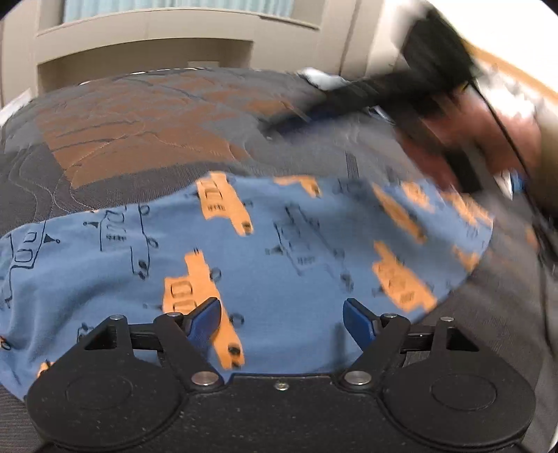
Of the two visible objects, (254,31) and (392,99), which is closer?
(392,99)

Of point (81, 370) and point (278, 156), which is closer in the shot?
point (81, 370)

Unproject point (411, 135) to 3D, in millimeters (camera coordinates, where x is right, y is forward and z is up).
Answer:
(104, 180, 86)

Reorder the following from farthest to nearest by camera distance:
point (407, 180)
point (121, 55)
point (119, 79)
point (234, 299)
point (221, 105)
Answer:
point (121, 55) → point (119, 79) → point (221, 105) → point (407, 180) → point (234, 299)

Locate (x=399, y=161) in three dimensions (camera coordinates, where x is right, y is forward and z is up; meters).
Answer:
(0.238, 0.479, 0.163)

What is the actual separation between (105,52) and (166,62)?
50.2 centimetres

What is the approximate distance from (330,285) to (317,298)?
1.7 centimetres

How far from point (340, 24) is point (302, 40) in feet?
1.173

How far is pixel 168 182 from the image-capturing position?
26.9 centimetres

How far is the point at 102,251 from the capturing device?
0.527ft

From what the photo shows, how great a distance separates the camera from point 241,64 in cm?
145.5

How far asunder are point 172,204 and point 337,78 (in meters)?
1.098

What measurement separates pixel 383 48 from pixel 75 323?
2.322 metres

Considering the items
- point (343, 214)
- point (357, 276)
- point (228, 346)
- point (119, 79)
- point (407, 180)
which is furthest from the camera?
point (119, 79)

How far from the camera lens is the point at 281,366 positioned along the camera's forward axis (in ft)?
0.467

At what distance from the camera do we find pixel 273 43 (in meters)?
1.355

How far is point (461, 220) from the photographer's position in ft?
1.127

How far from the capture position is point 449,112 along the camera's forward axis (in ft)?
0.500

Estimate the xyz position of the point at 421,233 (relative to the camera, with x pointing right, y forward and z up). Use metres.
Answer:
(0.164, 0.279, 0.008)

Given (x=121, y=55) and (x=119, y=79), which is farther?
(x=121, y=55)

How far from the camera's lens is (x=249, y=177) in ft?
1.009

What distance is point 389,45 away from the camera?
1479 mm

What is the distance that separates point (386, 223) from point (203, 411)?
26.6 centimetres
